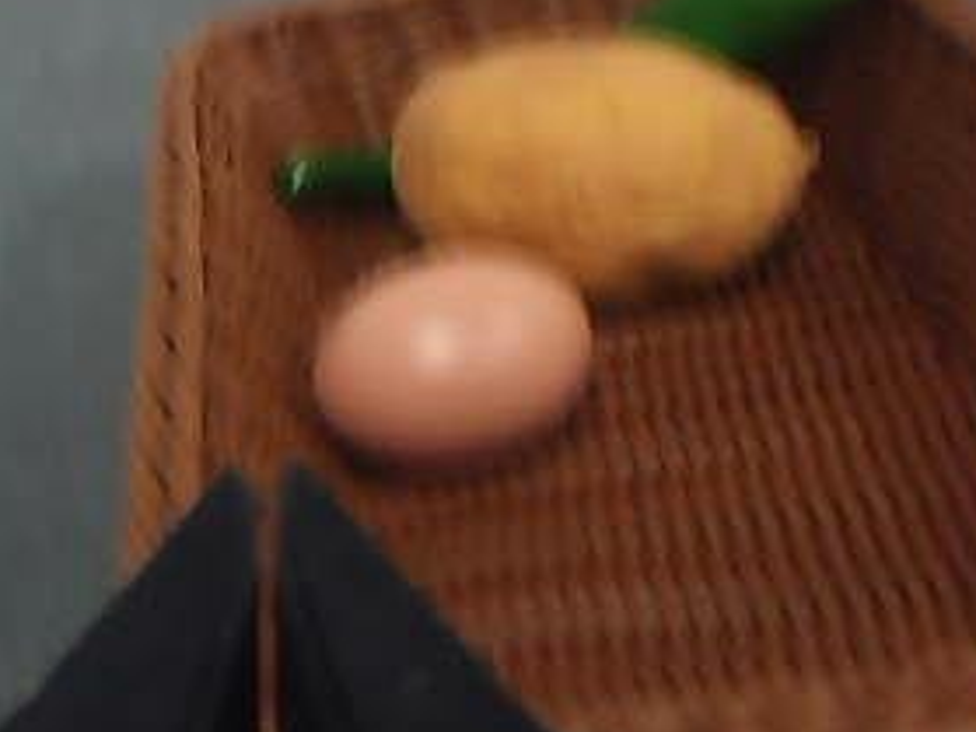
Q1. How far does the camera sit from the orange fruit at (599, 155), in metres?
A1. The orange fruit at (599, 155) sits about 0.348 m away.

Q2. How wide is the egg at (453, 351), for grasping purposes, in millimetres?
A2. I'd say 58 mm.

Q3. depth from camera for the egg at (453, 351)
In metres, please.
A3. That's 0.321 m.

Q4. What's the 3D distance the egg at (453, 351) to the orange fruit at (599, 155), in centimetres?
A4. Around 6.0 cm, point to point.

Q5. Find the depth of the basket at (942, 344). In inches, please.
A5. 13.4 in or so.

